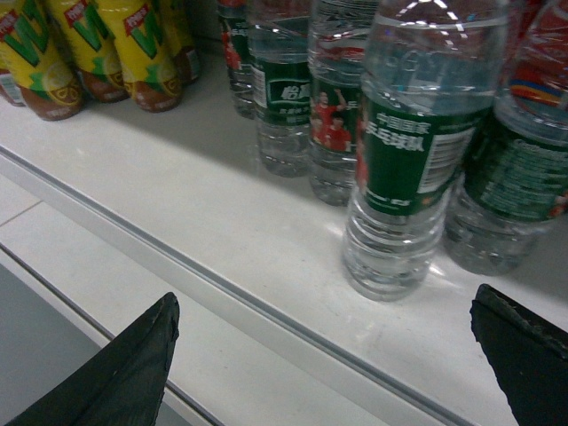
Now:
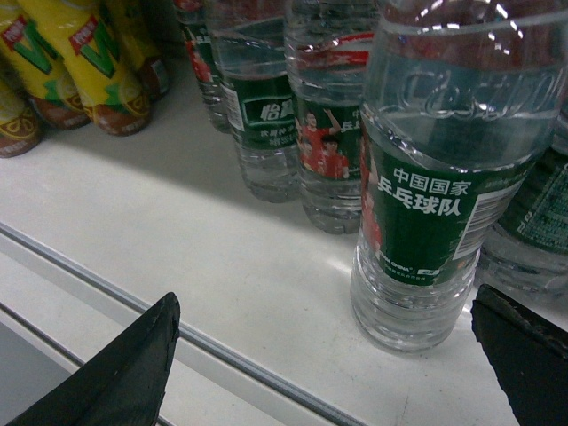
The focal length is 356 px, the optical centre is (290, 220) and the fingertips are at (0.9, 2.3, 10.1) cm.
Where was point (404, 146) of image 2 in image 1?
[385, 96]
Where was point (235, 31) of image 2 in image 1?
[270, 22]
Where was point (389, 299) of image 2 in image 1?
[370, 234]
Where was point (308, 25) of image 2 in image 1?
[327, 24]
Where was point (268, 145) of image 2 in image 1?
[285, 121]
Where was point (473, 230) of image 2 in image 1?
[434, 167]
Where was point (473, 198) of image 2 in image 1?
[432, 136]
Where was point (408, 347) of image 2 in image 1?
[385, 289]
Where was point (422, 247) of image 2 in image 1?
[395, 178]
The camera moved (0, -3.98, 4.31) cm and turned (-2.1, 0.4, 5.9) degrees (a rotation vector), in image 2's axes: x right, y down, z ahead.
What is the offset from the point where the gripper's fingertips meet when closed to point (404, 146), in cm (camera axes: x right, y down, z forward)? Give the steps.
In image 1: (385, 96)
Lens distortion: small
Corrected for the turn = (385, 96) rotated by (2.1, -0.4, -5.9) degrees = (370, 72)
Parallax in y = 72 - 146 = -74 px
Pixels from centre = 72 - 220 = -148 px
Depth = (focal length · move down - pixels from centre · move ahead) / parallax = (356 · (-3.98) - (-148) · 4.31) / (-74) = (-1416.88 - (-637.88)) / (-74) = -779 / (-74) = 10.5 cm
Right of the camera = (x - centre x) · depth / focal length = (404 - 290) · 10.5 / 356 = 3.4 cm
Down from the camera = (y - centre y) · depth / focal length = (146 - 220) · 10.5 / 356 = -2.2 cm
Offset = (right, down, depth) - fingertips = (3.4, -2.2, 10.5) - (0.9, 2.3, 10.1) = (2.5, -4.5, 0.4) cm
If I closed now, would that point be between the fingertips? no
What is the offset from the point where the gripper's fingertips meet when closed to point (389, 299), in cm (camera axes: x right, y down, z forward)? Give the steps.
In image 1: (370, 234)
Lens distortion: small
Corrected for the turn = (370, 234) rotated by (2.1, -0.4, -5.9) degrees = (368, 213)
Parallax in y = 213 - 299 = -86 px
Pixels from centre = 213 - 220 = -7 px
Depth = (focal length · move down - pixels from centre · move ahead) / parallax = (356 · (-3.98) - (-7) · 4.31) / (-86) = (-1416.88 - (-30.17)) / (-86) = -1386.71 / (-86) = 16.1 cm
Right of the camera = (x - centre x) · depth / focal length = (389 - 290) · 16.1 / 356 = 4.5 cm
Down from the camera = (y - centre y) · depth / focal length = (299 - 220) · 16.1 / 356 = 3.6 cm
Offset = (right, down, depth) - fingertips = (4.5, 3.6, 16.1) - (0.9, 2.3, 10.1) = (3.6, 1.3, 6.0) cm
If I closed now, would that point be between the fingertips? no
